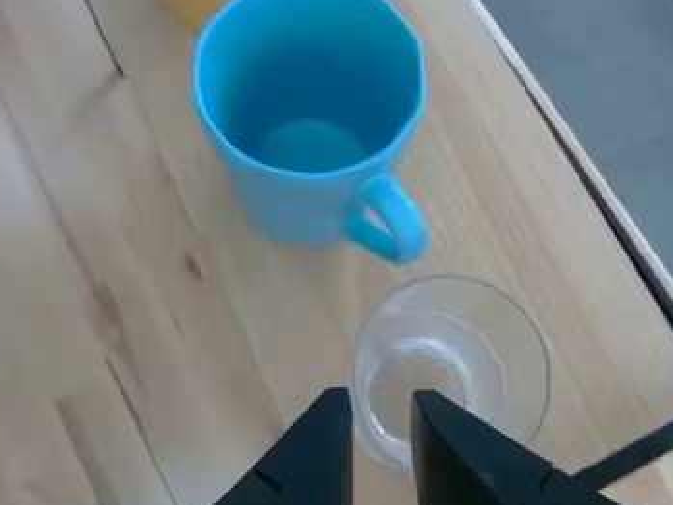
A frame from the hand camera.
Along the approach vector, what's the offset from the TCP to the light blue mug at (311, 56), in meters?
0.207 m

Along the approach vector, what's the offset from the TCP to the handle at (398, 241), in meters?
0.144 m

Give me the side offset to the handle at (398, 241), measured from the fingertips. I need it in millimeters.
14 mm to the right

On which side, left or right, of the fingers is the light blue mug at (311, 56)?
left

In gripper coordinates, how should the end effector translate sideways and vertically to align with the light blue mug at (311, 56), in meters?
0.022 m to the left; 0.063 m up

